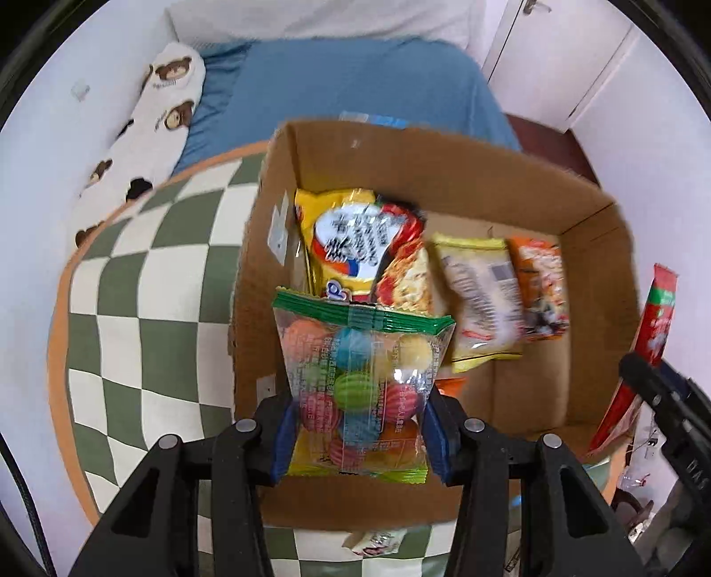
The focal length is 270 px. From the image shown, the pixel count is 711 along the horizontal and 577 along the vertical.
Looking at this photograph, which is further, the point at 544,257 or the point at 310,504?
the point at 544,257

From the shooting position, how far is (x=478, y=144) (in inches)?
6.30

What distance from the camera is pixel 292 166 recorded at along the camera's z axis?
18.9 centimetres

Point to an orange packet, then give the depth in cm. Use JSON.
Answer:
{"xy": [540, 289], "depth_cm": 22.2}

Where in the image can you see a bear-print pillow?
(147, 129)

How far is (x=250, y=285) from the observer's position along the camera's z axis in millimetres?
148

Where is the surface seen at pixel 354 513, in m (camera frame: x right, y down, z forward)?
(0.000, 0.129, 0.128)

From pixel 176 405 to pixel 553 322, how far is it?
1.242ft

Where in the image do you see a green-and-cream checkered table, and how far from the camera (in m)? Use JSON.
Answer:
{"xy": [147, 284], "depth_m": 0.221}

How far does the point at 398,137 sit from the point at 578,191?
181 millimetres

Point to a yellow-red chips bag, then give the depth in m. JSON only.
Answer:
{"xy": [351, 244], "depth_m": 0.211}

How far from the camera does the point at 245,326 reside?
0.14 metres

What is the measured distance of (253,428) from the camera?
0.07 m

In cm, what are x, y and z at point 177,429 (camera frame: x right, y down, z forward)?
(-17.3, 12.7, 20.5)

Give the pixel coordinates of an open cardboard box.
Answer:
(596, 253)

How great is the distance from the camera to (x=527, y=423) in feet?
0.75

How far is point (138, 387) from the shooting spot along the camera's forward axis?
0.21 meters

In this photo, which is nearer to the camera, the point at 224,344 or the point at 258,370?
the point at 258,370

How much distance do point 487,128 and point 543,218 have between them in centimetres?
69.8

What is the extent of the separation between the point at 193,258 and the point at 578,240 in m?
0.42

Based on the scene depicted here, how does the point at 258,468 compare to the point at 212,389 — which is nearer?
the point at 258,468

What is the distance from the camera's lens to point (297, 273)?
23.4 cm

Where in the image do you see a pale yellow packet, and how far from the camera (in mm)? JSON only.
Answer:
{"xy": [482, 298], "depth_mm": 211}
